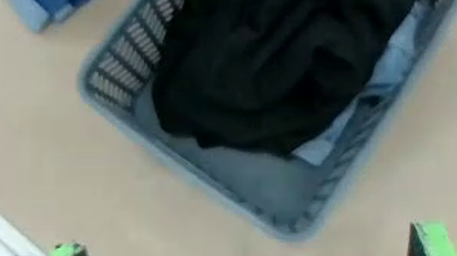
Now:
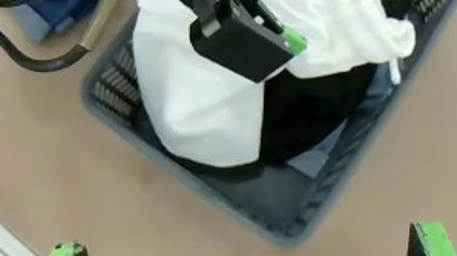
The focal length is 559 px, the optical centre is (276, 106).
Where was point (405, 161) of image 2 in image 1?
[415, 152]
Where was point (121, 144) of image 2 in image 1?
[123, 136]
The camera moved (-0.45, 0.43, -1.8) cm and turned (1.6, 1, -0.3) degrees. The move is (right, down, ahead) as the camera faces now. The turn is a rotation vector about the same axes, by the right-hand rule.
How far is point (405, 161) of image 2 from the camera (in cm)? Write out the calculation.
In image 1: (415, 152)
Lens distortion: small
Corrected for the turn = (415, 152) rotated by (-1.6, -1, 0.3) degrees = (405, 168)
Parallax in y = 168 − 161 = 7 px, too small to triangulate
Depth by eye ≈ 55.6 cm
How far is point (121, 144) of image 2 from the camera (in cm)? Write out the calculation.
In image 1: (123, 136)
Lens distortion: small
Corrected for the turn = (123, 136) rotated by (-1.6, -1, 0.3) degrees = (112, 151)
Parallax in x = 112 − 121 = -9 px, too small to triangulate
Depth by eye ≈ 55.5 cm
